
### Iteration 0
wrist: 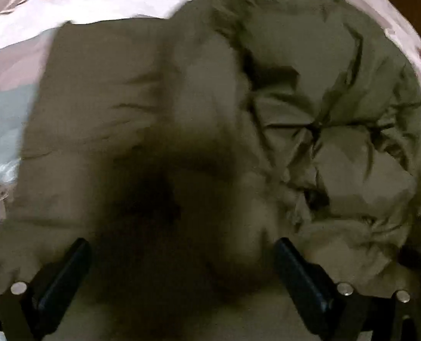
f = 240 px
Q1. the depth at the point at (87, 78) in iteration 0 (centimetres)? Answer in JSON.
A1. {"value_cm": 20.3}

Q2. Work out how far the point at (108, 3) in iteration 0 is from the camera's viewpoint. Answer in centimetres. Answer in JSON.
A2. {"value_cm": 30.2}


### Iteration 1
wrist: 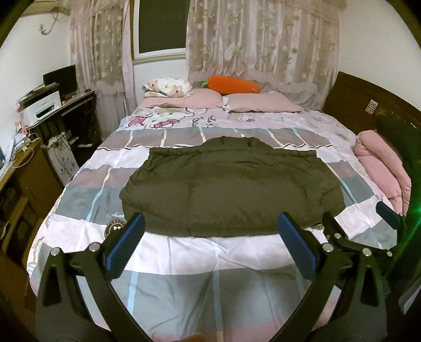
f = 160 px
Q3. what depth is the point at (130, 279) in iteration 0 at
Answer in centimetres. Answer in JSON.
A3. {"value_cm": 15.5}

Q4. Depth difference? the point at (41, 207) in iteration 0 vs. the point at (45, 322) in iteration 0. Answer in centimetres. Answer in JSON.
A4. {"value_cm": 9.8}

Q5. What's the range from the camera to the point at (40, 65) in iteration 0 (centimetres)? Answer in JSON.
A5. {"value_cm": 23.5}

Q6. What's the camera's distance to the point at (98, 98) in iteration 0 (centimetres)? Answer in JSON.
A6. {"value_cm": 19.9}

